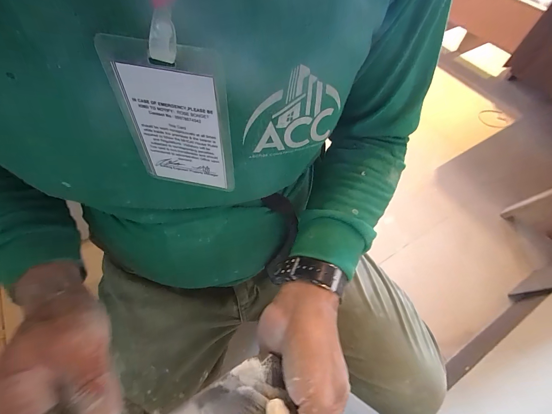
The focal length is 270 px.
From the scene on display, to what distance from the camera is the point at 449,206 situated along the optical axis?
919 mm

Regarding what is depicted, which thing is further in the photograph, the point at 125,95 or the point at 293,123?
the point at 293,123

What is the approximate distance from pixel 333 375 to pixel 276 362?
1.99 inches

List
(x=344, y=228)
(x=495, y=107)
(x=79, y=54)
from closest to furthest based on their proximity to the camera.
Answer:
(x=79, y=54) → (x=344, y=228) → (x=495, y=107)

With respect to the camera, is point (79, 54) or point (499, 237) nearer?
point (79, 54)

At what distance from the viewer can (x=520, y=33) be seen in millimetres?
998

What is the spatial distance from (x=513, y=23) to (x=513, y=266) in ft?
3.076

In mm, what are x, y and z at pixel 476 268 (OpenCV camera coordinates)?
(580, 177, 788)

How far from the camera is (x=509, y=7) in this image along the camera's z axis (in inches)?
41.74

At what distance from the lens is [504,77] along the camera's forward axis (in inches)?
47.15

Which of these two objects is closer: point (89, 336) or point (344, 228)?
point (89, 336)

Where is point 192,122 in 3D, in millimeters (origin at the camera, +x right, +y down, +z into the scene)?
(-51, -52, 167)

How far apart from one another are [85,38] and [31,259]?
22.2 centimetres

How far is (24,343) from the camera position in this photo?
181mm

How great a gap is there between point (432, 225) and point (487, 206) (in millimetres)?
189

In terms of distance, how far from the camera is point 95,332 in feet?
0.637

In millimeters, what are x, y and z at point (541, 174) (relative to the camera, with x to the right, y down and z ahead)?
(1000, -121, 1023)

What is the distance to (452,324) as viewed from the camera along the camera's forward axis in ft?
2.467

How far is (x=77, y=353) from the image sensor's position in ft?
0.588

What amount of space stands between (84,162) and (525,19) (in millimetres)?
1467

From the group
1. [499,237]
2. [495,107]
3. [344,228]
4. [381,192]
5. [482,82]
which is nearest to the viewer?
[344,228]

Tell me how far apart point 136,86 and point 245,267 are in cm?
23.6

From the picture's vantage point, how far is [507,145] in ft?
3.726
